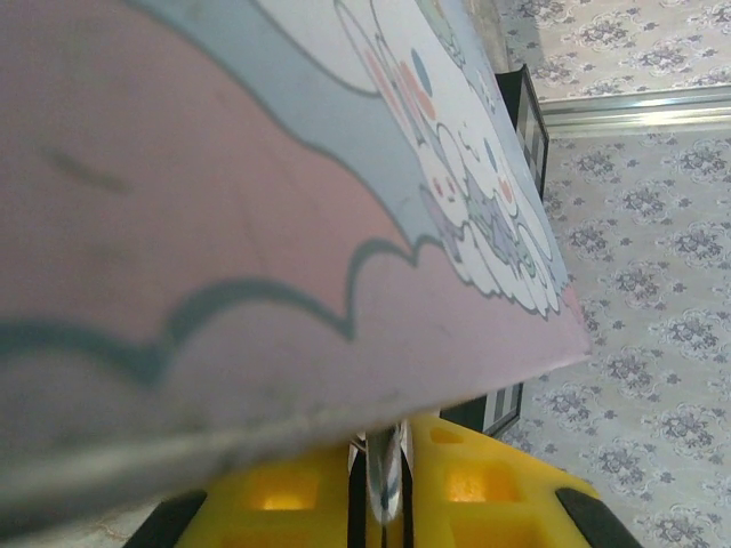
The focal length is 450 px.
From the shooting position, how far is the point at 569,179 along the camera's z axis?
2.185ft

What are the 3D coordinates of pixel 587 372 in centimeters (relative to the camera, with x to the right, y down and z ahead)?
(28.7, 13.0, 59.0)

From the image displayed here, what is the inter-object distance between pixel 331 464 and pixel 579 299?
62.6 centimetres

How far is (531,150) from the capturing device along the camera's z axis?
1.580 ft

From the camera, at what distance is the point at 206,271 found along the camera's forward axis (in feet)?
0.158

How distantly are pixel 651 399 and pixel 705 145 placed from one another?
347 mm

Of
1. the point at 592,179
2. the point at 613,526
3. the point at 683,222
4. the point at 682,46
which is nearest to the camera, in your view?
the point at 613,526

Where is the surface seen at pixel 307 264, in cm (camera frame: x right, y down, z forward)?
(-0.9, -0.1, 6.1)

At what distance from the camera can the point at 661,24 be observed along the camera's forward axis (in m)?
0.503

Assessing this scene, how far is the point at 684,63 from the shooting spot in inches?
21.74

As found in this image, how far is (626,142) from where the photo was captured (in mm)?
643

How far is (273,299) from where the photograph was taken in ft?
0.178

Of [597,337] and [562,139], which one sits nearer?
[597,337]

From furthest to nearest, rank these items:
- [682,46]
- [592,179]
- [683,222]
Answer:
[592,179] > [683,222] > [682,46]

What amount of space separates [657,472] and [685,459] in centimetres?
3.5

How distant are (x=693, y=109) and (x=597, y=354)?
1.163 ft

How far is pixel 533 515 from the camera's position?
0.061 m

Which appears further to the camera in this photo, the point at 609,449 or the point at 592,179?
the point at 592,179

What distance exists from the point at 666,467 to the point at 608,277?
24.1cm

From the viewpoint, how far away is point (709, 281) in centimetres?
55.6

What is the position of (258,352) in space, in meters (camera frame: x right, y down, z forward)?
(-0.013, 0.009, 0.051)

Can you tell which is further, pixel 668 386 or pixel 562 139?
pixel 562 139

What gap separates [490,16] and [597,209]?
324 mm
